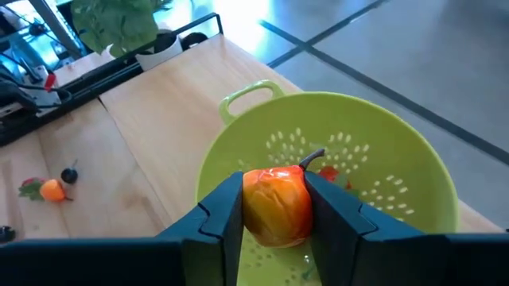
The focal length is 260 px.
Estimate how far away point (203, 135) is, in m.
0.28
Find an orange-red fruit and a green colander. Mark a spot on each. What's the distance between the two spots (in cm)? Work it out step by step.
Orange-red fruit: at (274, 190), depth ≈ 8.6 cm
Green colander: at (374, 152), depth ≈ 19.5 cm
Gap in the image plane ≈ 8.6 cm
Depth gap = 19.5 - 8.6 = 10.9 cm
Total distance = √(gap in the image plane² + depth gap²) = √(8.6² + 10.9²) = 13.9 cm
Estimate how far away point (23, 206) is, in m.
0.42
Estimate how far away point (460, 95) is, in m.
1.56
